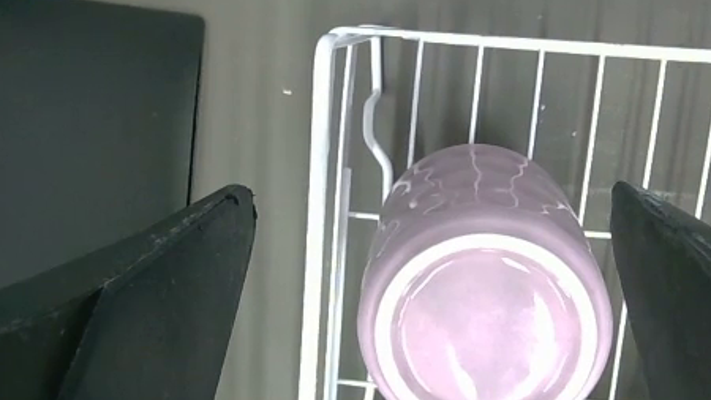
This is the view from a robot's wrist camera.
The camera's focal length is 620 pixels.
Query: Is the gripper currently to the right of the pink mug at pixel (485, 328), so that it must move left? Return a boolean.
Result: false
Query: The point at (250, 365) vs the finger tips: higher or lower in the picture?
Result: lower
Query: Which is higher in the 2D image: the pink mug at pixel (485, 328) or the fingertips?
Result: the fingertips
